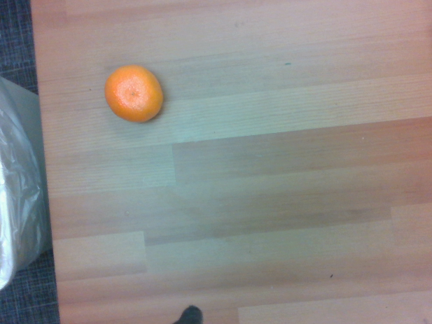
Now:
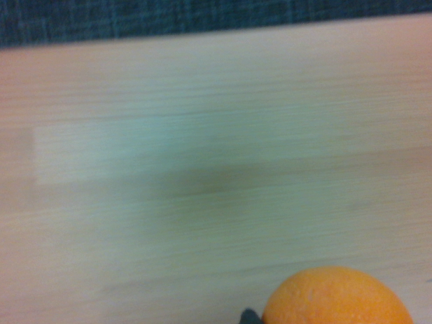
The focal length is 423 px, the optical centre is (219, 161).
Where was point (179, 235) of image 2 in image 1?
[142, 49]
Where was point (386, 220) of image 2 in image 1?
[254, 41]
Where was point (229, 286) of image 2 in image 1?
[169, 78]
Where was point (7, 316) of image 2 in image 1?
[52, 92]
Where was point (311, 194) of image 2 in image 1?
[213, 27]
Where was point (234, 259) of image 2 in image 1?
[172, 63]
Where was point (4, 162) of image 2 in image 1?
[53, 10]
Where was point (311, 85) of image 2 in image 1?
out of view
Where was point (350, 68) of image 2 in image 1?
out of view
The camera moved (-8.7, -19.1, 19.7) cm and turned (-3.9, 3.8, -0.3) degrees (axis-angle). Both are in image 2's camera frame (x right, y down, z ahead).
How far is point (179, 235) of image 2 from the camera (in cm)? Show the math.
Match in image 1: (142, 49)
Lens distortion: small
Without the rotation = (142, 49) rotated by (3.9, -3.8, 0.3) degrees = (111, 15)
Parallax in y = 15 - 235 = -220 px
Pixels from centre = 15 - 161 = -146 px
Depth = (focal length * move down - pixels from centre * move ahead) / parallax = (423 * (-19.1) - (-146) * 19.7) / (-220) = (-8079.3 - (-2876.2)) / (-220) = -5203.1 / (-220) = 23.7 cm
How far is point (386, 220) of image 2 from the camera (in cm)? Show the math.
Match in image 1: (254, 41)
Lens distortion: small
Without the rotation = (254, 41) rotated by (3.9, -3.8, 0.3) degrees = (227, 10)
Parallax in y = 10 - 220 = -210 px
Pixels from centre = 10 - 161 = -151 px
Depth = (focal length * move down - pixels from centre * move ahead) / parallax = (423 * (-19.1) - (-151) * 19.7) / (-210) = (-8079.3 - (-2974.7)) / (-210) = -5104.6 / (-210) = 24.3 cm
